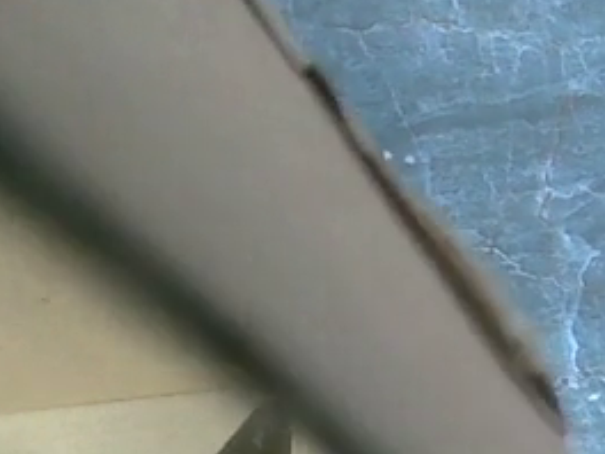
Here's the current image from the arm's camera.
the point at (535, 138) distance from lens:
0.289 m.
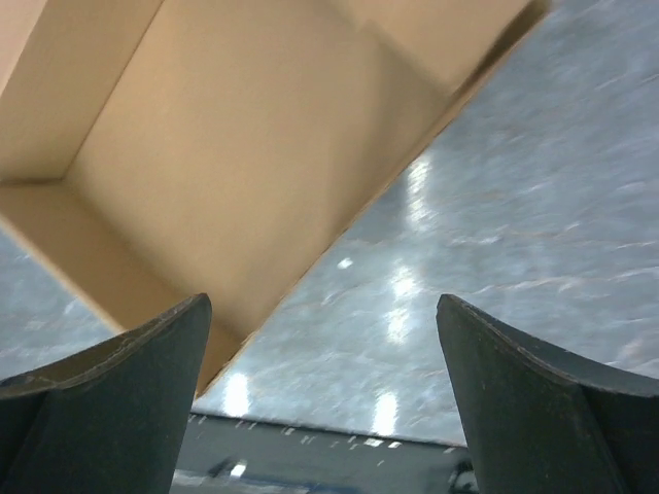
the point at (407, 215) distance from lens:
0.278 m.
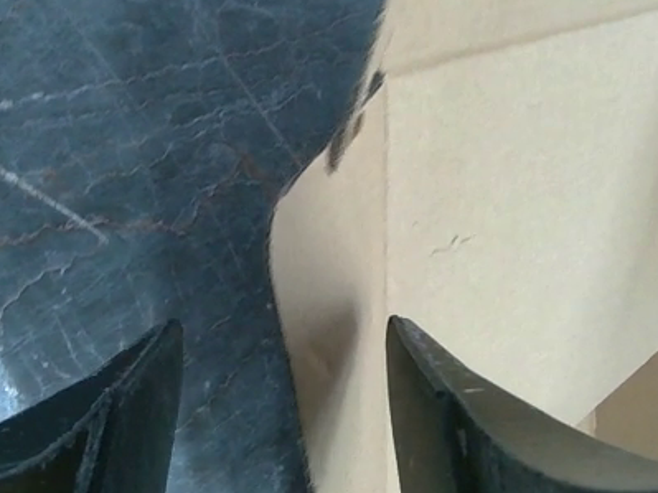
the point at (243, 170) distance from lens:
0.240 m.
